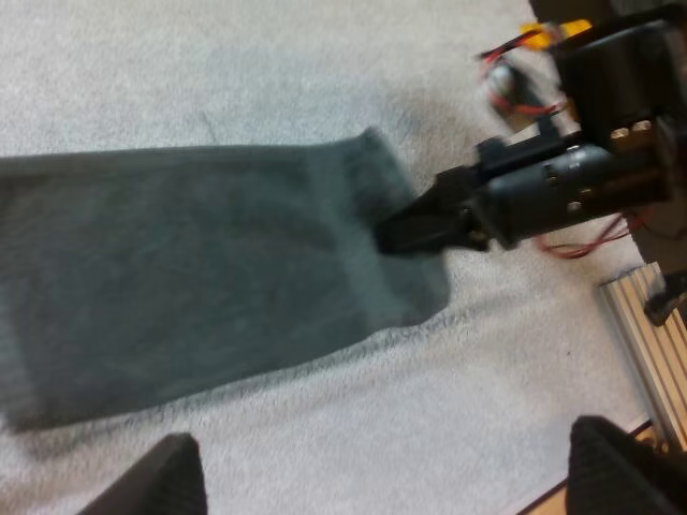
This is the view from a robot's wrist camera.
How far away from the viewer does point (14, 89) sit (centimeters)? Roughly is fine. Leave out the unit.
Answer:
38
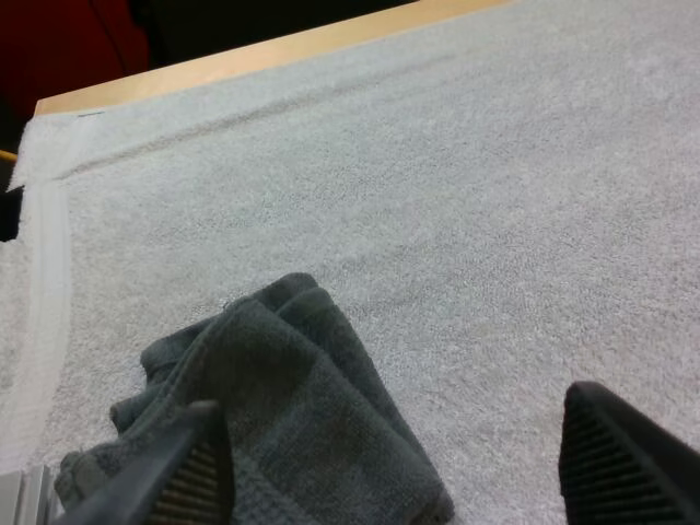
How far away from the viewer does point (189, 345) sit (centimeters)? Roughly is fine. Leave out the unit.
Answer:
34
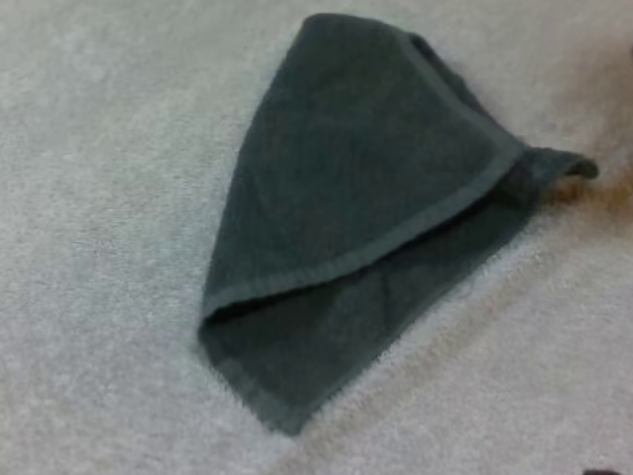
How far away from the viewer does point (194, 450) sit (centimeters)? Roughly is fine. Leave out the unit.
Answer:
35
